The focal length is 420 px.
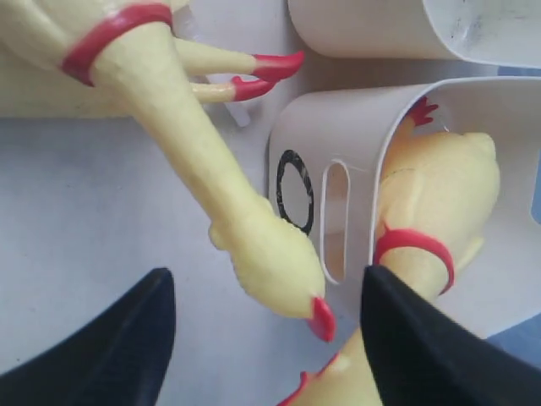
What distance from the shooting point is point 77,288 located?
297 millimetres

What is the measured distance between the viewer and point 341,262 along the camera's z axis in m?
0.263

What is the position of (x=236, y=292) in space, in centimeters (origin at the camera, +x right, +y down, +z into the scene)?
(-2.9, 9.1, 36.0)

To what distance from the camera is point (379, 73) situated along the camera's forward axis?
0.385 meters

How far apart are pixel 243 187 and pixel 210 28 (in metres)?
0.176

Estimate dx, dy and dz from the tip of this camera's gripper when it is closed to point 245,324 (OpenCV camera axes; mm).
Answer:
(-21, 90, 251)

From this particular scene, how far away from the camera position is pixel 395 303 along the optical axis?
9.4cm

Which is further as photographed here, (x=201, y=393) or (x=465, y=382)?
(x=201, y=393)

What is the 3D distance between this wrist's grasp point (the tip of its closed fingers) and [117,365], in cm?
5.1

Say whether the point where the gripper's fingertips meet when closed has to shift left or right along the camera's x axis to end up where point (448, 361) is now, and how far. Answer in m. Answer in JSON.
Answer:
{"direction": "right", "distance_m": 0.031}

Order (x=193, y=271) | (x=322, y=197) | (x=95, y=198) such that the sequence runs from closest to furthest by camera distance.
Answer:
(x=322, y=197) < (x=95, y=198) < (x=193, y=271)

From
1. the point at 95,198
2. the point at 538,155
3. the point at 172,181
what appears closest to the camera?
the point at 95,198

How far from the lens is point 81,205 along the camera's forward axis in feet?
0.939

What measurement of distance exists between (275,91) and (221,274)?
15.8 cm

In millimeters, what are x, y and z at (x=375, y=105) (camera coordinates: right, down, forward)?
(60, -46, 237)

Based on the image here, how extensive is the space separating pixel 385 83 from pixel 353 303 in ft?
0.745

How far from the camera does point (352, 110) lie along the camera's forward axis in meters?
0.251

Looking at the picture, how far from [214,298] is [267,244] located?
20.1cm

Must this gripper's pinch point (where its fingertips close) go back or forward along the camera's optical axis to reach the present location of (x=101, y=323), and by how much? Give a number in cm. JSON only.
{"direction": "back", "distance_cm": 3.4}

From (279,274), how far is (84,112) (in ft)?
0.505

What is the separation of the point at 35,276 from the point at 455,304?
0.305 meters

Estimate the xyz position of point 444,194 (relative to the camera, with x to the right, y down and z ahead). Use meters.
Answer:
(0.111, 0.004, 0.267)

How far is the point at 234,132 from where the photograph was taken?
329mm

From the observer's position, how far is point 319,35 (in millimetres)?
307

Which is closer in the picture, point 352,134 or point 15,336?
point 352,134

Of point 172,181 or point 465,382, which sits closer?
point 465,382

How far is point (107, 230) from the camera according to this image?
0.298m
